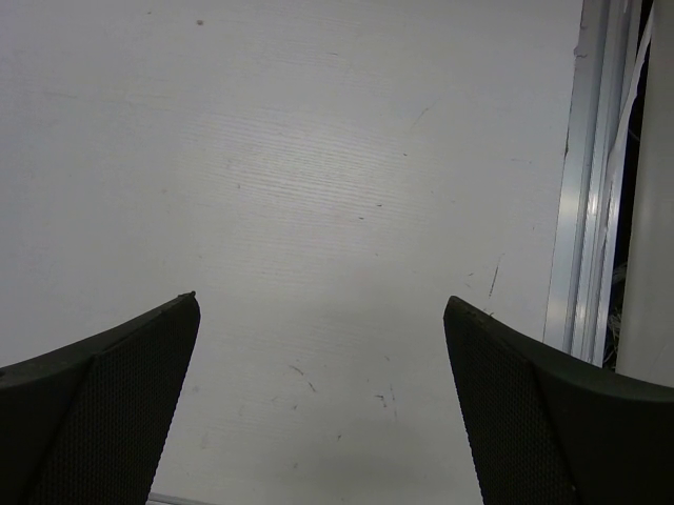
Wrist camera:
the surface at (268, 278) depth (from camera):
40.9 cm
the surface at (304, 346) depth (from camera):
40.4 cm
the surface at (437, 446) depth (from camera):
39.3 cm
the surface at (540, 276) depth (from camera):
40.0 cm
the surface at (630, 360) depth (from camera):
40.3 cm
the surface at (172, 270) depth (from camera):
41.3 cm
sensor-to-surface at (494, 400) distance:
10.3 cm
